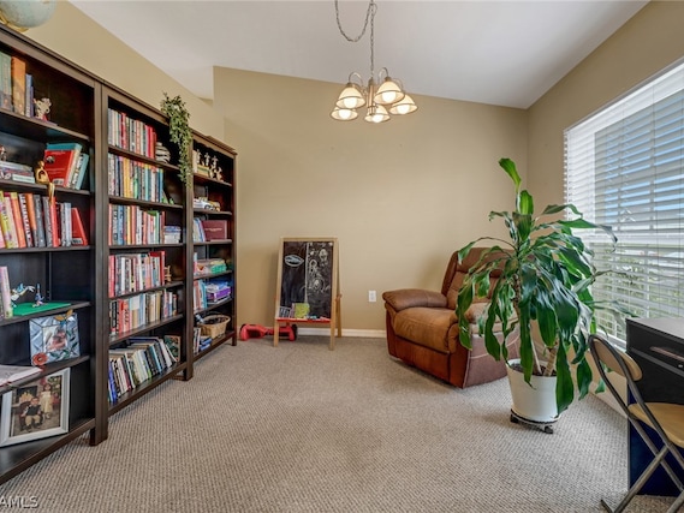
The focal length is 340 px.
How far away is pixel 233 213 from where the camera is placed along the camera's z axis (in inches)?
130

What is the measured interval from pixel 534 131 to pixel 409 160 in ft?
4.15

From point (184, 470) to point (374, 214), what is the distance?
283 cm

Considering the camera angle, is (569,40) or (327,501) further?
(569,40)

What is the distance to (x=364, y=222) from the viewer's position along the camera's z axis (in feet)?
12.2

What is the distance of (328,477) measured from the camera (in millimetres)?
1527

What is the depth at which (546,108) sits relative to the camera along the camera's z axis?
10.5ft

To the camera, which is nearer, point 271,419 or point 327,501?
point 327,501

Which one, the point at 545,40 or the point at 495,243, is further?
the point at 495,243

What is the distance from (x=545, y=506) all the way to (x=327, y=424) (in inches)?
43.0

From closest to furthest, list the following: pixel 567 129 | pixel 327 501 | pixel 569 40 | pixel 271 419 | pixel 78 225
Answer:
pixel 327 501 → pixel 78 225 → pixel 271 419 → pixel 569 40 → pixel 567 129

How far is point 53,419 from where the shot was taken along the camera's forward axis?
1.61 meters

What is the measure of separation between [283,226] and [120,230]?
1.86 meters

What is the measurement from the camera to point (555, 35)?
7.73 feet

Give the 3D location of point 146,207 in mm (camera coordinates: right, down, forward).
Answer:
(-1418, -356, 2405)

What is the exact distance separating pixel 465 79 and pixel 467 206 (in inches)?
48.6

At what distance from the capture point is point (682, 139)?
180cm

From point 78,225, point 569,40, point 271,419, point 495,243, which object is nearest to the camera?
point 78,225

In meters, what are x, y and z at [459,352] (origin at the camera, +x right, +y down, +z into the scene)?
(0.84, 0.68, 2.40)

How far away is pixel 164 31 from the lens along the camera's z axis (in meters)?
2.91

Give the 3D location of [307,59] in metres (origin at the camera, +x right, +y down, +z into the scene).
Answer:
(-0.34, -1.88, 3.20)

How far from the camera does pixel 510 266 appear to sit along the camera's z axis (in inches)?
71.6

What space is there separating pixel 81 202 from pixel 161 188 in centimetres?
66
